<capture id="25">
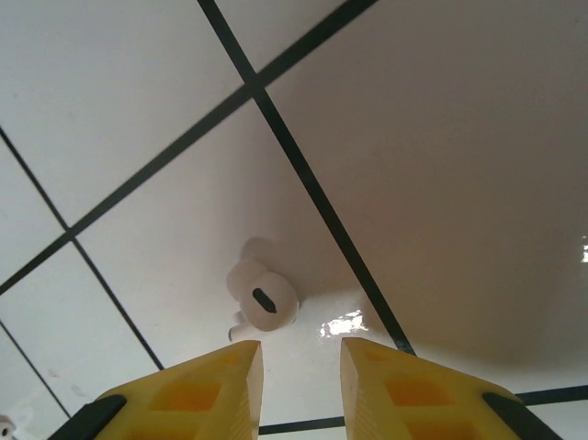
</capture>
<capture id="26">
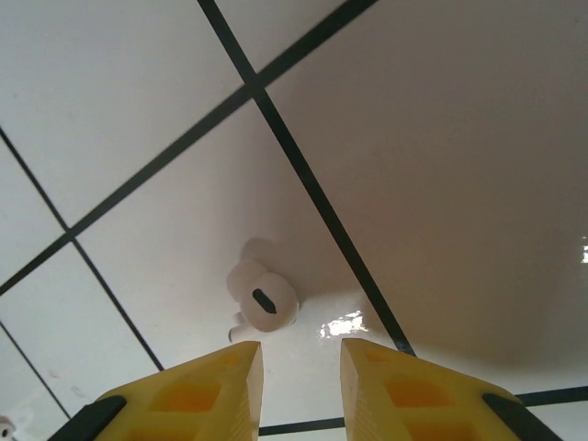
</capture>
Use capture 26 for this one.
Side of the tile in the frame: right.
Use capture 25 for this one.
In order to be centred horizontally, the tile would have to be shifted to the left.
